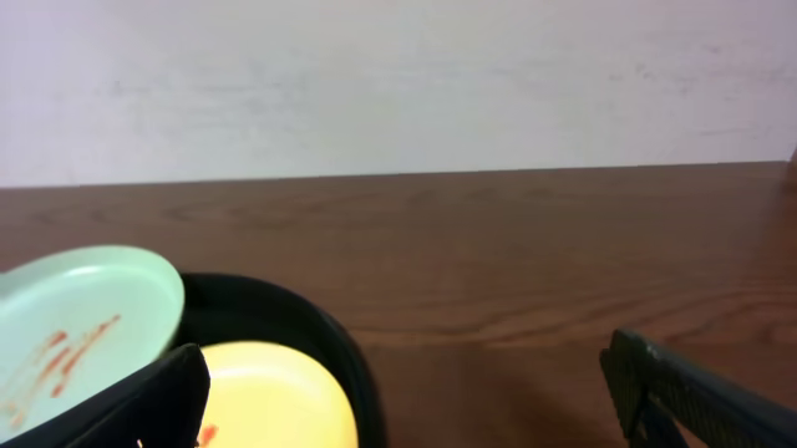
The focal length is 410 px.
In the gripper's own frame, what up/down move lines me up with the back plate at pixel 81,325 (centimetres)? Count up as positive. -14.0
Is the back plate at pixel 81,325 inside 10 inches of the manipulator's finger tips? No.
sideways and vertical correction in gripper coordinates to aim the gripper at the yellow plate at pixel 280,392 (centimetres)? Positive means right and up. [-7.9, -15.0]
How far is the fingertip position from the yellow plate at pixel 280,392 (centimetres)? 21.3
